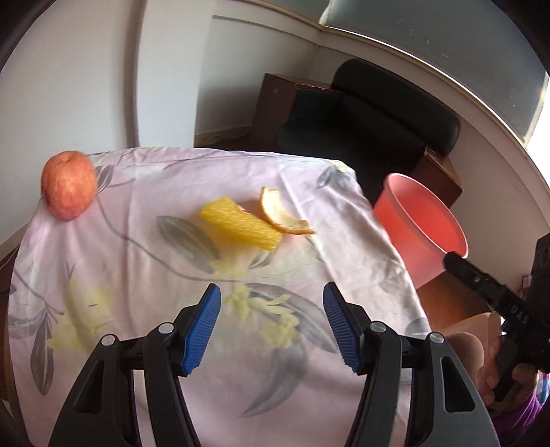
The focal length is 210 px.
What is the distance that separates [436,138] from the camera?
0.79 m

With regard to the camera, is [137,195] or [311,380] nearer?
[311,380]

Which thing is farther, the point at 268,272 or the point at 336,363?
the point at 268,272

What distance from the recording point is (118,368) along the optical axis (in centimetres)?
4.9

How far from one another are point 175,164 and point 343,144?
0.78 metres

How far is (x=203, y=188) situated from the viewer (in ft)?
0.83

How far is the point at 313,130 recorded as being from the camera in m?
0.85

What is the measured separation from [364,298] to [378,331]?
156 mm

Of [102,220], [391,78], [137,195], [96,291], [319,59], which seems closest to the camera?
[96,291]

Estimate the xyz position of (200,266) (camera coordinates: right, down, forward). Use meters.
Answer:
(-0.069, 0.031, 0.190)

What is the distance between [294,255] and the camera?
8.95 inches

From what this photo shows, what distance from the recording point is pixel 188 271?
18.4 cm

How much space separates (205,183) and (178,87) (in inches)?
27.62

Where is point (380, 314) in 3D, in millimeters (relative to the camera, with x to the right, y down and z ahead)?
(117, 89, 201)

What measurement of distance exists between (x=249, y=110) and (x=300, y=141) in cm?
73.0

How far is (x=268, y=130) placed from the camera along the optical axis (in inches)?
34.73

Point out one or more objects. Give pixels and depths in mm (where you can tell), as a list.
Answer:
- orange peel (282, 216): 248 mm
- floral tablecloth (144, 275): 166 mm
- yellow foam fruit net (241, 223)

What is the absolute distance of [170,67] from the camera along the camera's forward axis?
540 millimetres
